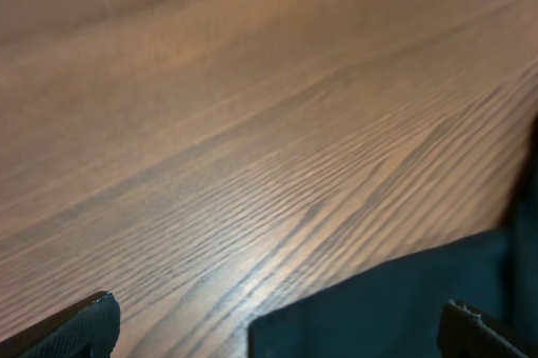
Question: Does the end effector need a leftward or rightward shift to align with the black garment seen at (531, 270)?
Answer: right

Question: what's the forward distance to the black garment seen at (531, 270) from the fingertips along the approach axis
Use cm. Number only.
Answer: 12.4

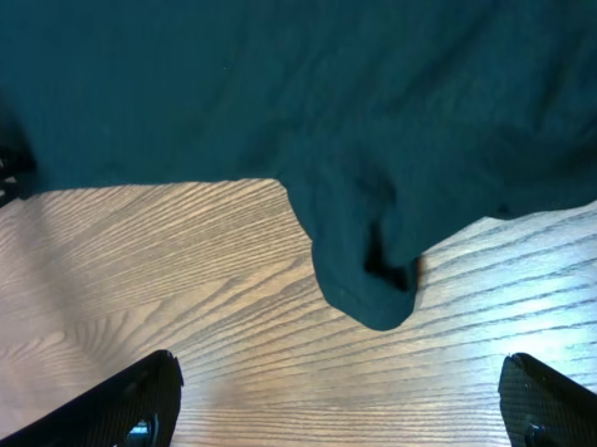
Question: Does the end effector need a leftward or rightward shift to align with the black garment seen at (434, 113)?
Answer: right

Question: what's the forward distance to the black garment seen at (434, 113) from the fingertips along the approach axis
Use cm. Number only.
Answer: 12.6

